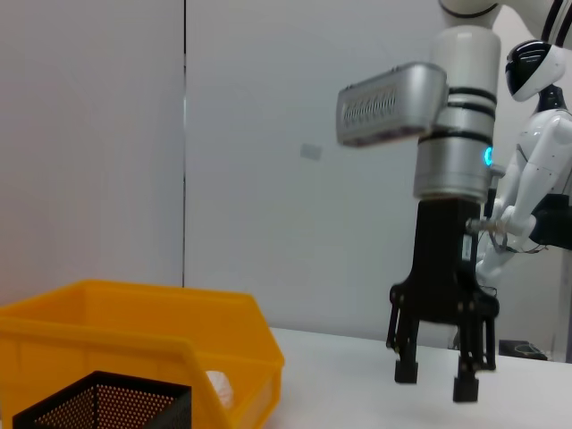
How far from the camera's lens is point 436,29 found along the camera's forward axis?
730 millimetres

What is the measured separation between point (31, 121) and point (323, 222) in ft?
1.35

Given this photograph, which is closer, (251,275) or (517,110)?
(251,275)

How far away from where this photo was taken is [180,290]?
53.1cm

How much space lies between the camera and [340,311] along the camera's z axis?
2.609 ft

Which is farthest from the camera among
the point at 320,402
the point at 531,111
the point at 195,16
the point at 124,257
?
the point at 531,111

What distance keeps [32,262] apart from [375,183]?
450 millimetres

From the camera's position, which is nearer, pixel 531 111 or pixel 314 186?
pixel 314 186

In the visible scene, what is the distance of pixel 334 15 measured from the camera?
763mm

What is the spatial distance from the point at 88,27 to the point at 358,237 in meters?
0.44

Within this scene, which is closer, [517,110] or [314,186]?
[314,186]

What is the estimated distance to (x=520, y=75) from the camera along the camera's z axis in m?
1.87

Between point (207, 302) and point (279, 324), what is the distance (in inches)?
12.47

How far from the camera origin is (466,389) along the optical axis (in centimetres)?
45.8

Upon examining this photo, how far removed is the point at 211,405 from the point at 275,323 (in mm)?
441

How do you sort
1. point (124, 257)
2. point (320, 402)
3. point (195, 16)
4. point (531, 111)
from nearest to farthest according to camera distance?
1. point (320, 402)
2. point (124, 257)
3. point (195, 16)
4. point (531, 111)

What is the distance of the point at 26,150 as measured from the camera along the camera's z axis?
539 mm

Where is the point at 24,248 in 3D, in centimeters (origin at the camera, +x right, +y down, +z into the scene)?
(-25.3, 3.1, 54.5)

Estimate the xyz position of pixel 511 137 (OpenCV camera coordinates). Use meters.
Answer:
(0.966, -0.333, 2.294)

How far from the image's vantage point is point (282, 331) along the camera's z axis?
0.79 m

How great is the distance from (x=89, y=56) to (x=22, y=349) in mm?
341

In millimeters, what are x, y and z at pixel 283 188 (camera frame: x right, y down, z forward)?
(5, -42, 804)

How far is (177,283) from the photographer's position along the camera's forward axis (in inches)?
33.53
